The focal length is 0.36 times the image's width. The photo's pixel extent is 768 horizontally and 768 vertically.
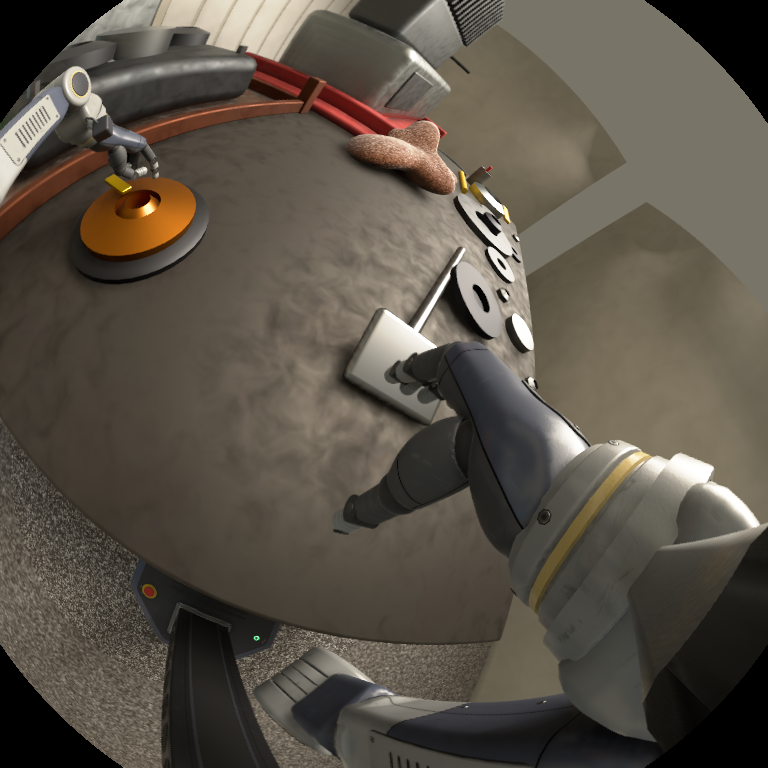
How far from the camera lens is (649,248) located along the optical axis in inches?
75.78

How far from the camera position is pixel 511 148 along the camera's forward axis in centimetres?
248.5

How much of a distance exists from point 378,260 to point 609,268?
3487mm

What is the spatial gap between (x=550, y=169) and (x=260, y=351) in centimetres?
426.7

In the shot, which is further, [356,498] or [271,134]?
[271,134]

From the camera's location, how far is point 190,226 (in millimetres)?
356

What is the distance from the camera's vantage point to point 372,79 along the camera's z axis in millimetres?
743

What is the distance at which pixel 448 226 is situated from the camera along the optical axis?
0.99 m

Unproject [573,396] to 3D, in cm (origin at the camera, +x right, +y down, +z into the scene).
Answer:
(174.6, 11.5, 216.7)

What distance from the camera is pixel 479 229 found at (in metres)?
1.13

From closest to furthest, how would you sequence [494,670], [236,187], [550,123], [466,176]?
1. [236,187]
2. [494,670]
3. [466,176]
4. [550,123]

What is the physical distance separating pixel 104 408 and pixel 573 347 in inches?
128.52

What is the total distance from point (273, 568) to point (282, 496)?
0.343 feet

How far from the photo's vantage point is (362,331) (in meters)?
0.53

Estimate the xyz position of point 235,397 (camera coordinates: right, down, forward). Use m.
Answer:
(-0.207, 0.019, 0.353)

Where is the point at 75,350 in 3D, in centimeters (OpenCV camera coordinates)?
(-43.0, -4.7, 21.5)

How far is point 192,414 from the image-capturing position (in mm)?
309

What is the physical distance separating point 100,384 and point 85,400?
32mm

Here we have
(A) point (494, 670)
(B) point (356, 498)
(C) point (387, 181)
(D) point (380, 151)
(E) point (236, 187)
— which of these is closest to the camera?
(B) point (356, 498)

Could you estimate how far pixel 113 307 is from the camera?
0.27m

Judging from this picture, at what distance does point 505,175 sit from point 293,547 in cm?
435.3

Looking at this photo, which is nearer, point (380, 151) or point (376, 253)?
point (376, 253)

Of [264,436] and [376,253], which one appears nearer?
[264,436]
